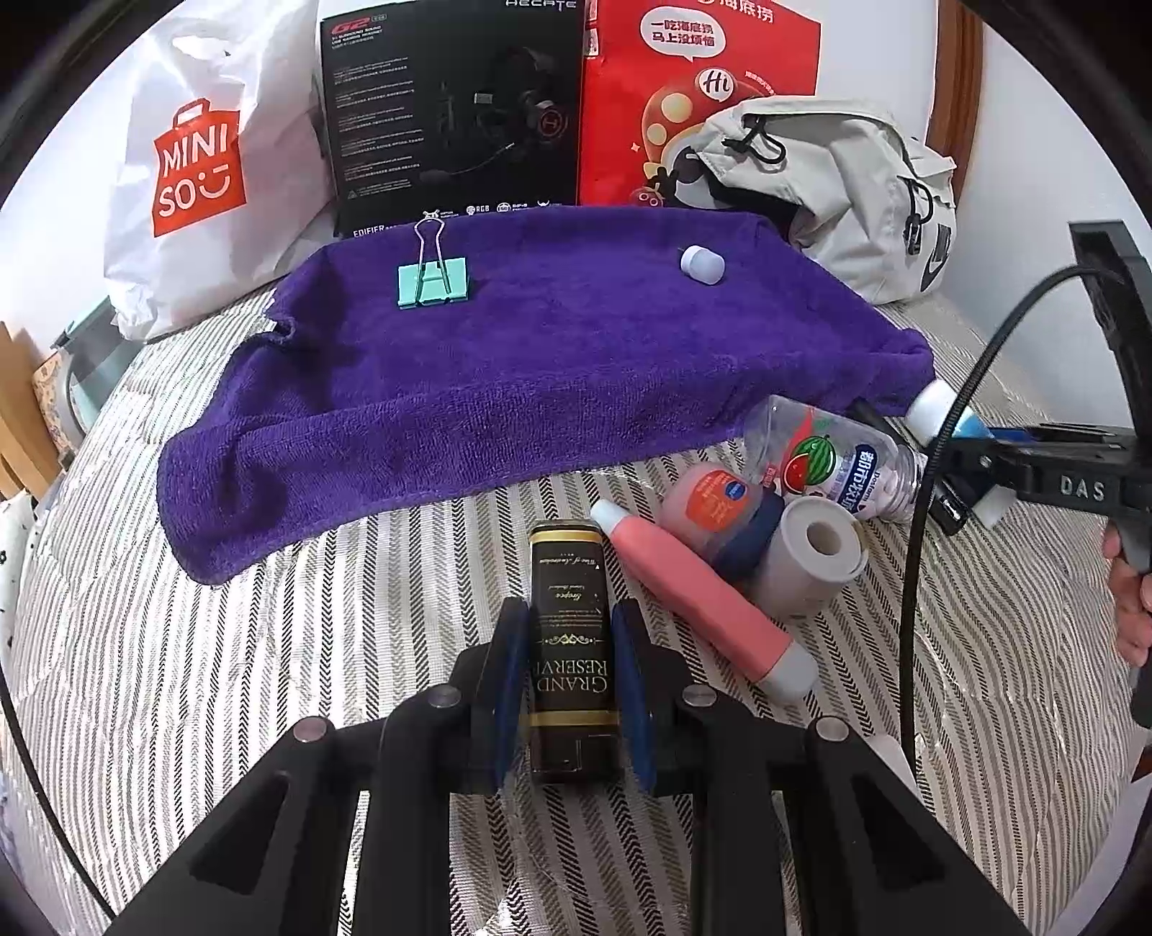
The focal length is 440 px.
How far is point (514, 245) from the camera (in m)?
0.27
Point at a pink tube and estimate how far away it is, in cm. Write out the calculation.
Location: (699, 598)
Edge pixels: (683, 619), (719, 577)
Apparent size = √((719 - 683)² + (619 - 577)²) = 55 px
Physical size ≈ 1.6 cm
Distance from the camera = focal length × physical size / apparent size = 440 × 1.6 / 55 = 12.8 cm
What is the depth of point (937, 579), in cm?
13.4
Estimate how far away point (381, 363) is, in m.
0.20
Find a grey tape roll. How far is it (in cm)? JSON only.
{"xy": [814, 555], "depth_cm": 10.9}
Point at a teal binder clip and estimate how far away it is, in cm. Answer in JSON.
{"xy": [433, 281], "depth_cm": 22.7}
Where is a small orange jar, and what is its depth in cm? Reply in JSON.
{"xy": [717, 505], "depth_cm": 13.2}
